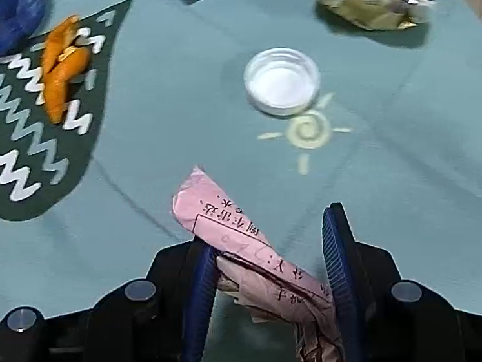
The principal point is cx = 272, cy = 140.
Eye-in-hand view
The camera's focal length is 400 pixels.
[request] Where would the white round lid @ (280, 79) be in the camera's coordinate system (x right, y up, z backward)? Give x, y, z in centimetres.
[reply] [0.3, 2.4, -22.3]
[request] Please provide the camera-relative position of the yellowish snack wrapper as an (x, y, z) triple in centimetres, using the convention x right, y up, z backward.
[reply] [5.9, 7.2, -22.4]
